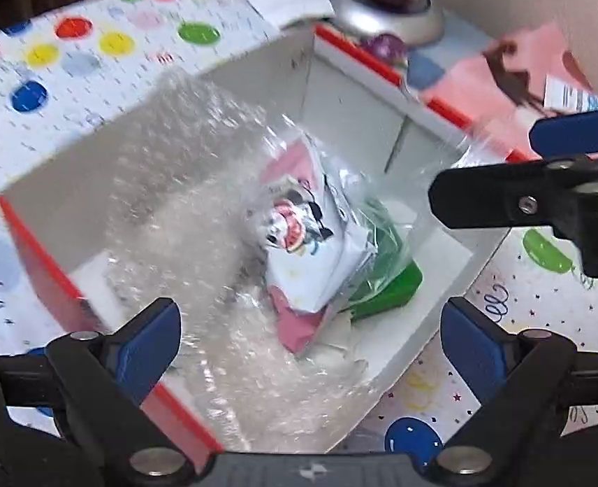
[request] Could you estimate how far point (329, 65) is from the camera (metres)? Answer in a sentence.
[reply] As far as I can tell, point (329, 65) is 0.410 metres from the camera.
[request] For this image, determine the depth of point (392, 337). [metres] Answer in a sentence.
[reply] From the viewpoint of this photo, point (392, 337) is 0.364 metres away.
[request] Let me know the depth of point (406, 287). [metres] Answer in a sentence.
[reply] Measured from the camera, point (406, 287) is 0.356 metres away.
